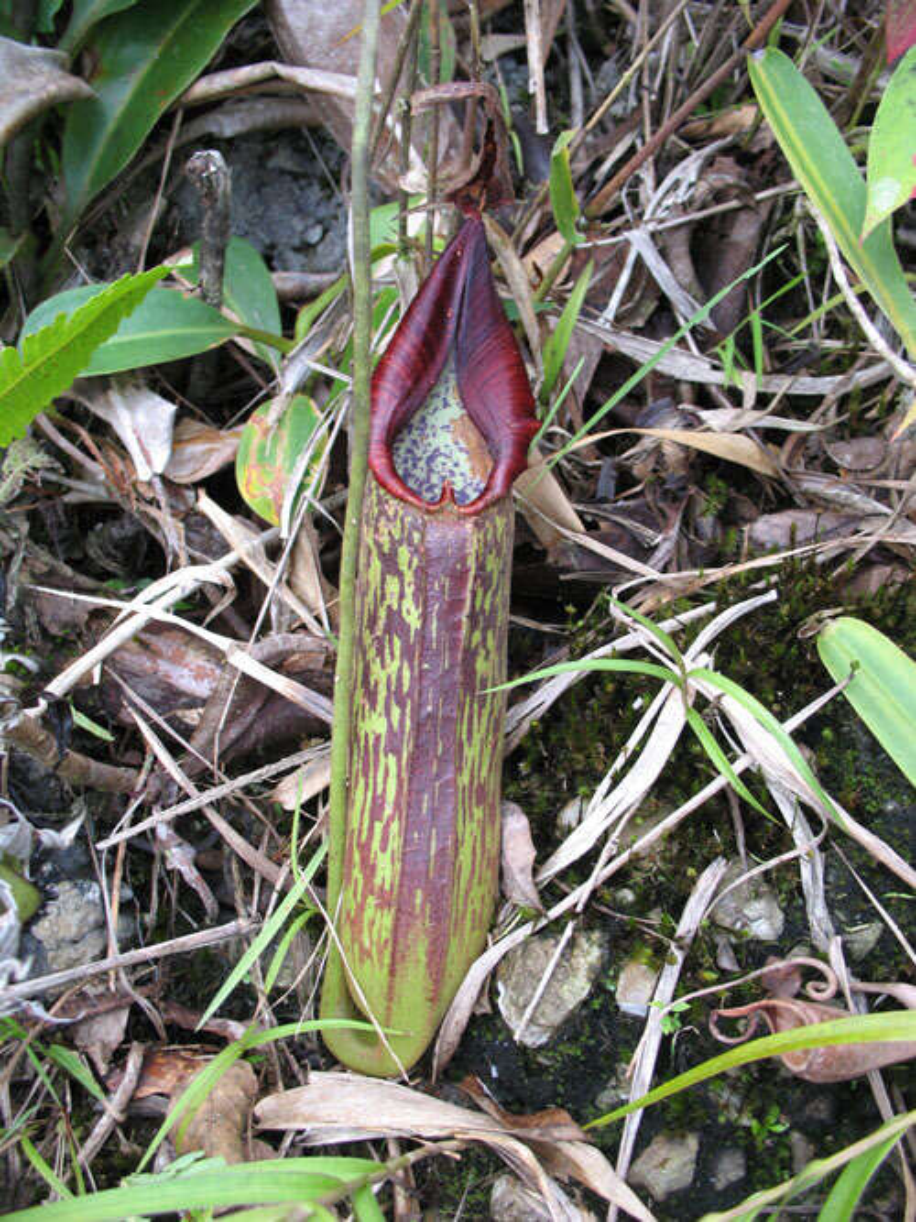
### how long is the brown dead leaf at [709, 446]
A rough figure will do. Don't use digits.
Six centimetres

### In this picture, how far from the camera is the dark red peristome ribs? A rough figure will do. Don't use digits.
Thirty-four centimetres

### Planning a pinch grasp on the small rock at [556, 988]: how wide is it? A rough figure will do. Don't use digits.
Two centimetres

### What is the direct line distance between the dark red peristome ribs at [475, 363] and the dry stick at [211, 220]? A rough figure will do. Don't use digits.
Ten centimetres

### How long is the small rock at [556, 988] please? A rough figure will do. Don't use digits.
Three centimetres

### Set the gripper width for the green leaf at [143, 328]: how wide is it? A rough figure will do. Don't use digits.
Three centimetres

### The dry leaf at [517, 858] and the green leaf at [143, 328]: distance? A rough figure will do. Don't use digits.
Nineteen centimetres

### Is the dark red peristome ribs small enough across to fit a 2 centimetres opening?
No

